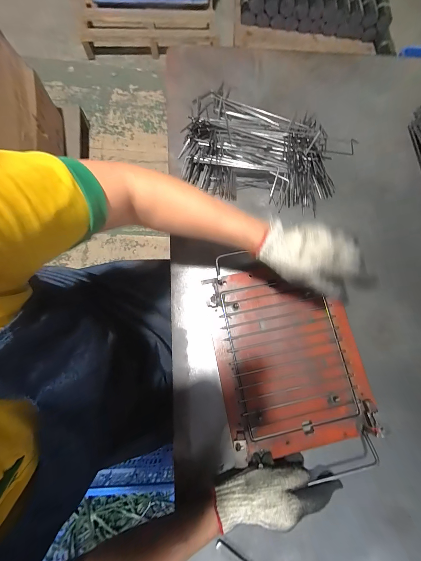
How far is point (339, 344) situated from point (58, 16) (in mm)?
2355

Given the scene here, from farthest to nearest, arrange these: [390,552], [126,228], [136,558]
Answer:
[126,228]
[390,552]
[136,558]

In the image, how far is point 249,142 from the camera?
479 millimetres

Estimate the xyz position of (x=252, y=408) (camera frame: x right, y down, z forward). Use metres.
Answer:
(0.070, 0.210, 0.371)

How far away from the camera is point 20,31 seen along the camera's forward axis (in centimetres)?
156.3

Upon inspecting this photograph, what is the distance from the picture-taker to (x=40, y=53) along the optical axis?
1566mm

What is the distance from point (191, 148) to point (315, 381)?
0.49 meters

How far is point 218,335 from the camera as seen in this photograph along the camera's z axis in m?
0.40

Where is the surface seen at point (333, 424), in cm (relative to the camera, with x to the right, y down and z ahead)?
(19.9, 23.2, 35.9)

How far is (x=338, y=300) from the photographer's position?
0.41 meters

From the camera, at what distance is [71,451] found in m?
0.25

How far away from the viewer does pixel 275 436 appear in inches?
14.25

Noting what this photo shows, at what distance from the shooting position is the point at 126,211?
279 mm

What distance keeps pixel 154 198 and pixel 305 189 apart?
12.79 inches

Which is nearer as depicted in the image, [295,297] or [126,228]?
[295,297]

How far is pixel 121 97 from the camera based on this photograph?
144.7cm

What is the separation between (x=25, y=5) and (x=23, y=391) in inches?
96.57

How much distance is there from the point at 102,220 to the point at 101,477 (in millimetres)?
926

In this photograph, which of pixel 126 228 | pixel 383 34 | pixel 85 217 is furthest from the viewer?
pixel 383 34

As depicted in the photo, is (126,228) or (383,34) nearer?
(126,228)

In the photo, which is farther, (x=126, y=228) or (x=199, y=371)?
(x=126, y=228)

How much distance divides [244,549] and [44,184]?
522 mm

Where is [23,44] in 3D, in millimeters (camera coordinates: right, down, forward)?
(-1162, -1472, 1577)
